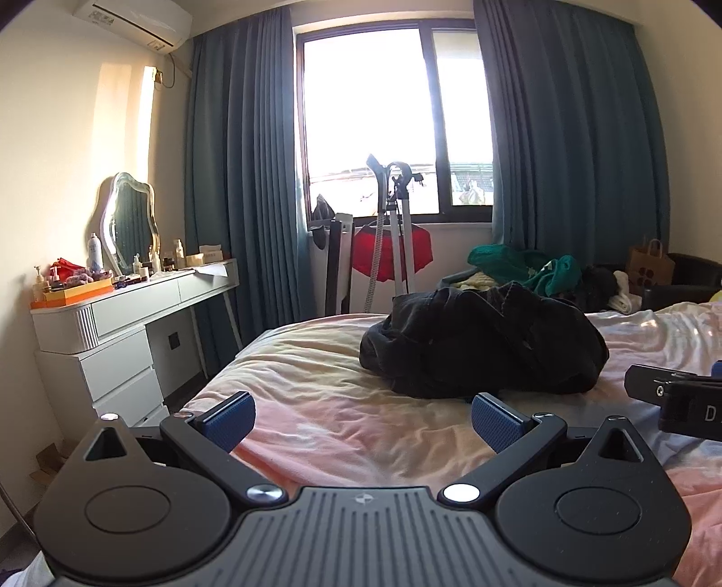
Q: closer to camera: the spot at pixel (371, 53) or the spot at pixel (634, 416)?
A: The spot at pixel (634, 416).
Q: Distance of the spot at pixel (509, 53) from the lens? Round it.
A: 1.4 meters.
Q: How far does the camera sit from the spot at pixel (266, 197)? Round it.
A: 2.0 meters.
